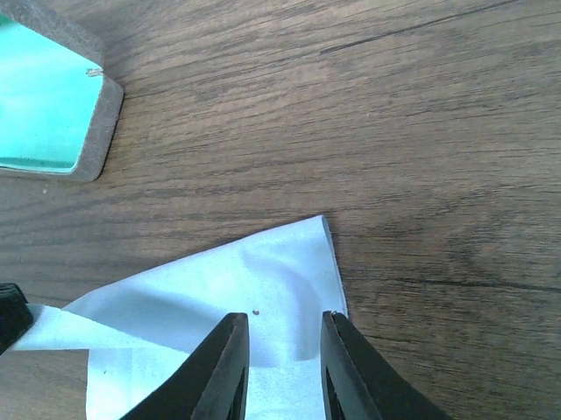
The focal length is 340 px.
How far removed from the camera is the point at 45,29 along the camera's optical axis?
17.0 centimetres

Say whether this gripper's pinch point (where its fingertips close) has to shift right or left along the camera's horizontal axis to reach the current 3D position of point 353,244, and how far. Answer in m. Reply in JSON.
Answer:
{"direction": "right", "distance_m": 0.027}

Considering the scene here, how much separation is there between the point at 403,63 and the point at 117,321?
162mm

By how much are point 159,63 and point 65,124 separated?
0.086 meters

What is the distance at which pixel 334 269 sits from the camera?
0.425ft

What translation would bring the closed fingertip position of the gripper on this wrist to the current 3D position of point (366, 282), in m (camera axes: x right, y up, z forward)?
(0.031, 0.008, 0.030)

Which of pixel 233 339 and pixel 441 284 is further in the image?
pixel 441 284

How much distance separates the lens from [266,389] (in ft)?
0.428

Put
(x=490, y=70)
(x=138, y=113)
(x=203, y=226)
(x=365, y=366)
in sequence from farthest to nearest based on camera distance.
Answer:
(x=138, y=113)
(x=203, y=226)
(x=490, y=70)
(x=365, y=366)

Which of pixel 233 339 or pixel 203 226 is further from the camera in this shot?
pixel 203 226

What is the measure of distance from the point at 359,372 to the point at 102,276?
6.62 inches

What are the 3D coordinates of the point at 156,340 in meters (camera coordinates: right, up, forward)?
(-0.050, -0.054, 0.139)

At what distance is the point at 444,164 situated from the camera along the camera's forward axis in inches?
4.85

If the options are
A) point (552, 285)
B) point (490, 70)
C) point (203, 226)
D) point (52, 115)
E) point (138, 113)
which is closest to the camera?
point (552, 285)

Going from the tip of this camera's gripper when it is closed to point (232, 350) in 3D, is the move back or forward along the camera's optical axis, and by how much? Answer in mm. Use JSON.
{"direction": "back", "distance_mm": 18}

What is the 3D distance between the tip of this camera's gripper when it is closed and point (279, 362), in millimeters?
40

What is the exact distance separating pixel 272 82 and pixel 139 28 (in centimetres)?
12.4

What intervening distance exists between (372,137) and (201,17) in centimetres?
13.7

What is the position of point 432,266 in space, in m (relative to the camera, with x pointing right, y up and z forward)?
(0.053, -0.019, 0.117)

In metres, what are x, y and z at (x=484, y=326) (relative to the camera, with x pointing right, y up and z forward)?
(0.065, -0.037, 0.107)

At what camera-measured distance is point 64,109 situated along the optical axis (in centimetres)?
24.1

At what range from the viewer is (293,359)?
0.413ft

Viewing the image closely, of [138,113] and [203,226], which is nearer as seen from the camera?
[203,226]

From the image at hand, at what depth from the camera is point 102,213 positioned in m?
0.200

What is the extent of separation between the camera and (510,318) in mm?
104

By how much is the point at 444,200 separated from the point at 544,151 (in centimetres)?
3.4

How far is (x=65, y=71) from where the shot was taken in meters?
0.219
